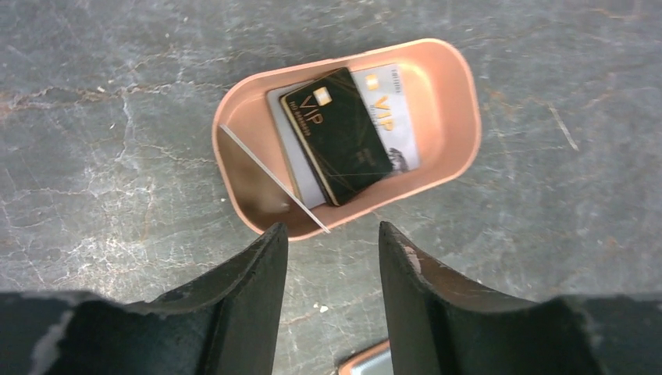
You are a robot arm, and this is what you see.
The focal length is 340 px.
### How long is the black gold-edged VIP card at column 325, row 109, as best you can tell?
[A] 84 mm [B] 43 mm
A

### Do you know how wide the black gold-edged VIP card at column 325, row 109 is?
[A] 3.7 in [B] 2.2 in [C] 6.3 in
B

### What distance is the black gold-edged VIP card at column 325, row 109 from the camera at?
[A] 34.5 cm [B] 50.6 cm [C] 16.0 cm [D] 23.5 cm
D

